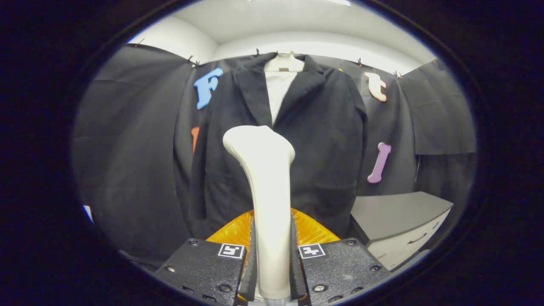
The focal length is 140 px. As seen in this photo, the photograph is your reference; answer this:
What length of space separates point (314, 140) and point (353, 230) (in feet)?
0.917

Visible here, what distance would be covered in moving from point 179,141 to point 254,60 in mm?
784

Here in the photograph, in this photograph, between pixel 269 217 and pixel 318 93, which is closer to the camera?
pixel 269 217

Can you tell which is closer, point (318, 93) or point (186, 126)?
point (318, 93)

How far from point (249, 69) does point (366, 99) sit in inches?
31.11

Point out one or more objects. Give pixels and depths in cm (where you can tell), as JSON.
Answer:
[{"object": "hanger", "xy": [284, 63]}, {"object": "white shirt", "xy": [279, 91], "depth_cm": 30.7}, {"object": "garment steamer", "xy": [265, 178], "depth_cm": 12.4}, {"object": "dark jacket", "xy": [323, 140], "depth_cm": 28.2}, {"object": "grey cabinet", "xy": [399, 220]}]

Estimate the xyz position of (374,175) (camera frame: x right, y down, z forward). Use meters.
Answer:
(0.668, 0.133, 0.764)

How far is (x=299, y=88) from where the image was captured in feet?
0.895

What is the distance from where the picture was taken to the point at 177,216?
738mm

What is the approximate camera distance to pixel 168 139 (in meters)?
0.712

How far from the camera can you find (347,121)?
0.285 metres

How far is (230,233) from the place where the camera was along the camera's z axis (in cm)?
8.8

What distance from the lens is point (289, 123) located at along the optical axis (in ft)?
0.939

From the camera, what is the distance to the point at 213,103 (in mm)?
312

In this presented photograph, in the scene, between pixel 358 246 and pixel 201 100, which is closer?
pixel 358 246

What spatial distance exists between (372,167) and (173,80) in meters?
1.560

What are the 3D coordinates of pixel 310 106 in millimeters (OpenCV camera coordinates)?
(80, -136, 290)

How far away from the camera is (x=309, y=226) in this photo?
0.101 m
